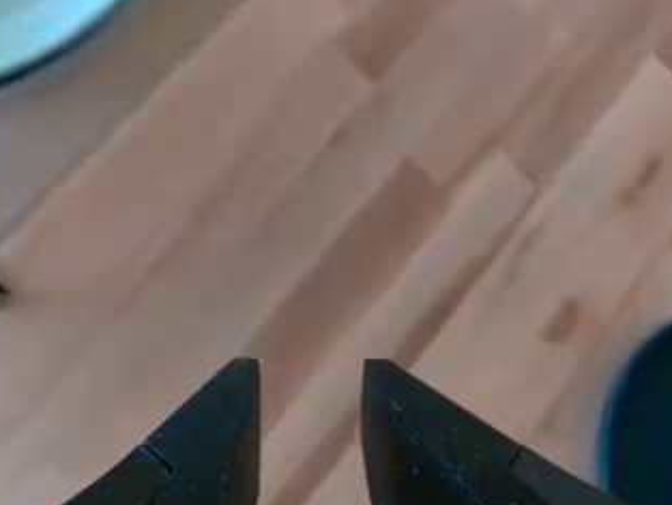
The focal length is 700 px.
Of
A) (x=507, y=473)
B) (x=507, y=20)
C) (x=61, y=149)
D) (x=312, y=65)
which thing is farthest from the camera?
(x=507, y=20)

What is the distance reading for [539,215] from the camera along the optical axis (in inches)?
18.95

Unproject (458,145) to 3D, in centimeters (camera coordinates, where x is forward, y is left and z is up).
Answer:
(46.6, -7.8, 7.0)

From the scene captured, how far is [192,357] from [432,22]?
0.268 meters

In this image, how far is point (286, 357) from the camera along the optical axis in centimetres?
40.8

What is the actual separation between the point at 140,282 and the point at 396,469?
32.0cm

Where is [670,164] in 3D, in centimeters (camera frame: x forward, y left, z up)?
(52.5, -23.6, 6.2)

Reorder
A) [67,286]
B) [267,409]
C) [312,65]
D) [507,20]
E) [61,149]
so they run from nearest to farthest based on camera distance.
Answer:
1. [61,149]
2. [67,286]
3. [267,409]
4. [312,65]
5. [507,20]

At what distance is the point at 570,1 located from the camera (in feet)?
1.682

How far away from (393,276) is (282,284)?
7.2cm

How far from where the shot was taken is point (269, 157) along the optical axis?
1.374ft

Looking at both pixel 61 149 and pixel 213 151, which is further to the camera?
pixel 213 151

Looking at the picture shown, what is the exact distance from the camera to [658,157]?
52.2cm

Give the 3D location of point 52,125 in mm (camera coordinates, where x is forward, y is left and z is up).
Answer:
(238, 101, 45)

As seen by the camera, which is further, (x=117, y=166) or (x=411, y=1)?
(x=411, y=1)

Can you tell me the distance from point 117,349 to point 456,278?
21.5 centimetres

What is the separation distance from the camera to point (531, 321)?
0.469 m

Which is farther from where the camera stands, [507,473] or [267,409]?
[267,409]

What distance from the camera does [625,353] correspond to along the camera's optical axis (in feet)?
1.612

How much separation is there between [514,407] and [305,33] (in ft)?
0.887

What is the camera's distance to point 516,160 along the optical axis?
0.480m

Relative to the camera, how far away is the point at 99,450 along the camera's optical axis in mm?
364

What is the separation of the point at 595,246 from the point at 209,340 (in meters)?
0.272
